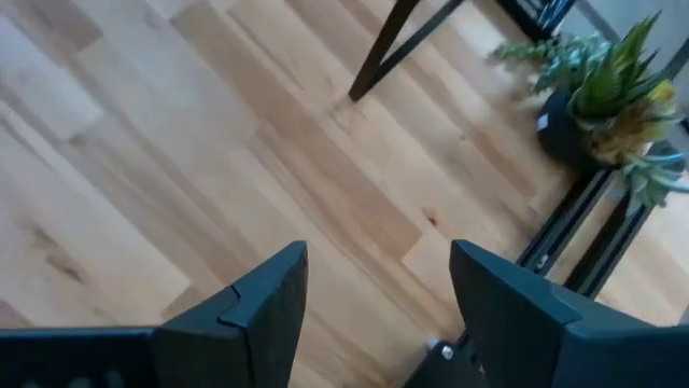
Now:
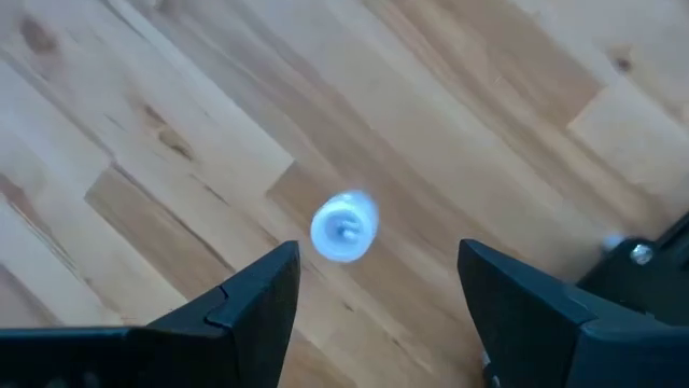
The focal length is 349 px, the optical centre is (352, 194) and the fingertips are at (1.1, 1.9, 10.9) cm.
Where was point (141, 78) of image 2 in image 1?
[37, 201]
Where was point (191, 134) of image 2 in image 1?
[84, 255]
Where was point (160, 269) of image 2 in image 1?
out of view
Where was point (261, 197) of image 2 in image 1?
[156, 317]
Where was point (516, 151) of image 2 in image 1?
[369, 278]
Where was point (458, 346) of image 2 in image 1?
out of view
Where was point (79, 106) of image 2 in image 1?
out of view
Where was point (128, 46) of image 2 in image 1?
[27, 171]
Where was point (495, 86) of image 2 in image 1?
[356, 232]
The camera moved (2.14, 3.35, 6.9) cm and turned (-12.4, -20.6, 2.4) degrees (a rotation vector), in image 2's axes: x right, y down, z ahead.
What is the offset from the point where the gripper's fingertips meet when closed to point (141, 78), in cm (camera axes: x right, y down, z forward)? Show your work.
In image 1: (37, 201)
Lens distortion: small
Without the rotation = (37, 201) rotated by (12.4, 20.6, -2.4) degrees = (211, 139)
Parallax in x = 211 − 141 = 70 px
Pixels from centre = 211 − 352 = -141 px
Depth = (focal length × move right − pixels from centre × move ahead) ÷ parallax = (349 × 2.14 − (-141) × 6.9) ÷ 70 = (746.86 − (-972.9)) ÷ 70 = 1719.76 ÷ 70 = 24.6 cm
Right of the camera ≈ -15.0 cm
Down from the camera ≈ -8.3 cm
From the fingertips = (right, down, depth) − fingertips = (-15.0, -8.3, 24.6) − (1.1, 1.9, 10.9) = (-16.1, -10.2, 13.7) cm
Between the fingers? no
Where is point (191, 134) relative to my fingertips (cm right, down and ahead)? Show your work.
In image 1: (84, 255)
Lens distortion: small
Without the rotation = (84, 255) rotated by (12.4, 20.6, -2.4) degrees = (249, 181)
Parallax in x = 249 − 191 = 58 px
Pixels from centre = 249 − 352 = -103 px
Depth = (focal length × move right − pixels from centre × move ahead) ÷ parallax = (349 × 2.14 − (-103) × 6.9) ÷ 58 = (746.86 − (-710.7)) ÷ 58 = 1457.56 ÷ 58 = 25.1 cm
Right of the camera = (x − centre x) × depth ÷ focal length = (191 − 352) × 25.1 ÷ 349 = -11.6 cm
Down from the camera = (y − centre y) × depth ÷ focal length = (134 − 194) × 25.1 ÷ 349 = -4.3 cm
From the fingertips = (right, down, depth) − fingertips = (-11.6, -4.3, 25.1) − (1.1, 1.9, 10.9) = (-12.7, -6.2, 14.2) cm
Between the fingers? no
